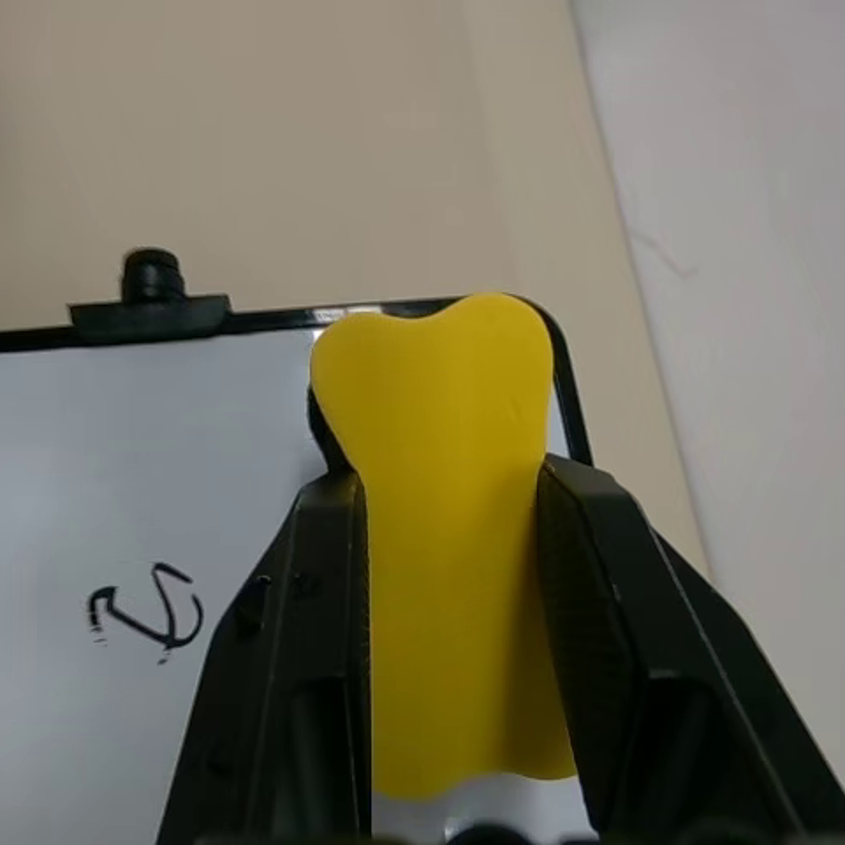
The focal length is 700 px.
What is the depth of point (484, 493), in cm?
9.5
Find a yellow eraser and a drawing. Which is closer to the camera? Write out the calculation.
Yellow eraser: pixel (446, 530), depth: about 9.4 cm
Drawing: pixel (146, 613), depth: about 12.8 cm
Compare the depths: 9.4 < 12.8
Answer: yellow eraser
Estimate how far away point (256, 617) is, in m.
0.07
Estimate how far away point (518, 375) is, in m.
0.10
